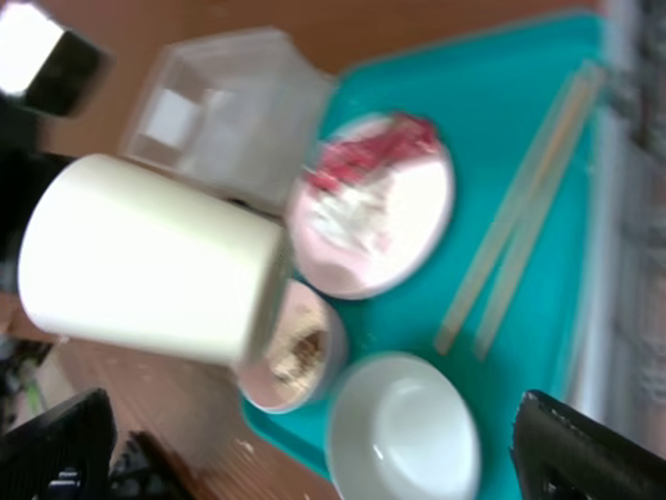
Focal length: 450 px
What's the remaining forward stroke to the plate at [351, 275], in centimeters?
31.1cm

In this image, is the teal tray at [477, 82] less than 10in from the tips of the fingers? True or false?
False

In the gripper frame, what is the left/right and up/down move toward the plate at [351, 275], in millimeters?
Right by 35mm and down by 132mm

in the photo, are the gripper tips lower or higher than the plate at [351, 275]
Lower

